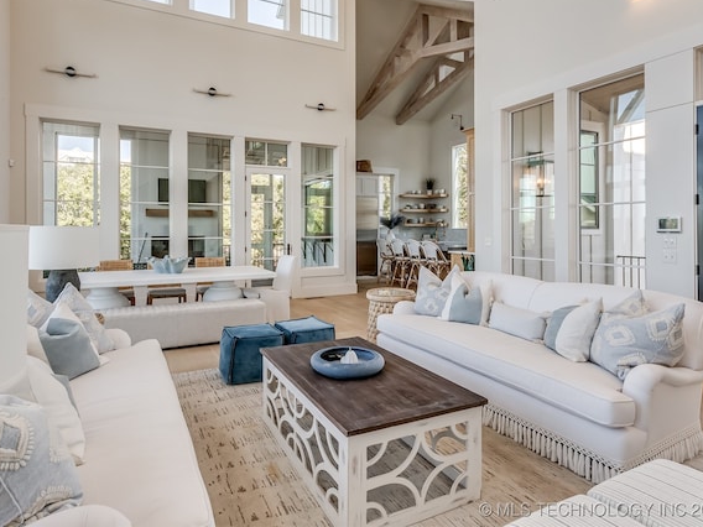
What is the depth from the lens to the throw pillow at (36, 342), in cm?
201.4
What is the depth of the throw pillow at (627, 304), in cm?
241.6
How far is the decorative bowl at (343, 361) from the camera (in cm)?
218.6
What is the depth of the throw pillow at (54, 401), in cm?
153.0
